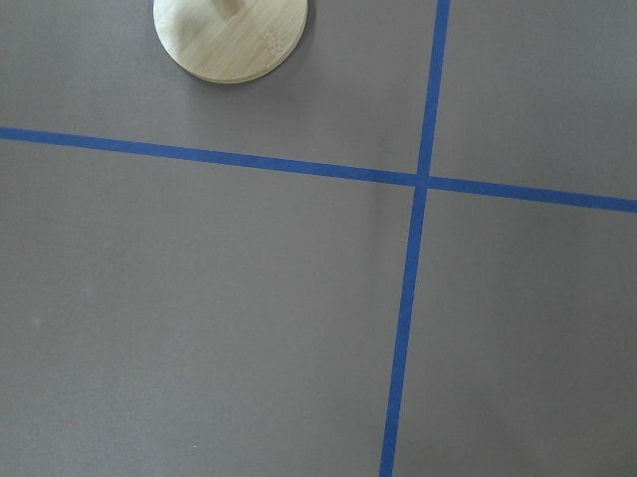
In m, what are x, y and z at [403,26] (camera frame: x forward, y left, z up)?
(0.377, -0.069, 0.175)

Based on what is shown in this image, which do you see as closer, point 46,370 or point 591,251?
point 591,251

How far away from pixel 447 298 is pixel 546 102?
0.570ft

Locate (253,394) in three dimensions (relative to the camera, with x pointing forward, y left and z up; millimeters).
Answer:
(370, 52, -122)

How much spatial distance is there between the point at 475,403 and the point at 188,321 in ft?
0.77

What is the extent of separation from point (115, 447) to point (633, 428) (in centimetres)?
40.5

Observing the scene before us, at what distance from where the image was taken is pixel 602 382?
1.151 ft

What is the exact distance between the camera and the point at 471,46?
372 mm

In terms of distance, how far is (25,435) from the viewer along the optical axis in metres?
0.38

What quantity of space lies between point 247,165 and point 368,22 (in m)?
0.15

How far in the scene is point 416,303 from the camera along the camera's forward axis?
0.36m

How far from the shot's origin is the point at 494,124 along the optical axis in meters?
0.37

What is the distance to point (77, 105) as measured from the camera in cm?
39.5

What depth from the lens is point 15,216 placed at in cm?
39.3

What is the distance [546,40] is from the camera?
0.37 m

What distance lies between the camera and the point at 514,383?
0.36 meters

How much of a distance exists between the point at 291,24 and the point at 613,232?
301 mm

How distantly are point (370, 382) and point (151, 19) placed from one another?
0.35 meters

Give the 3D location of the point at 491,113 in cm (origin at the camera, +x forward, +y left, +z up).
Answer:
(36.8, -13.7, 10.2)

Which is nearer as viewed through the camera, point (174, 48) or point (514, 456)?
point (514, 456)

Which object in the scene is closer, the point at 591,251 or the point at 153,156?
the point at 591,251
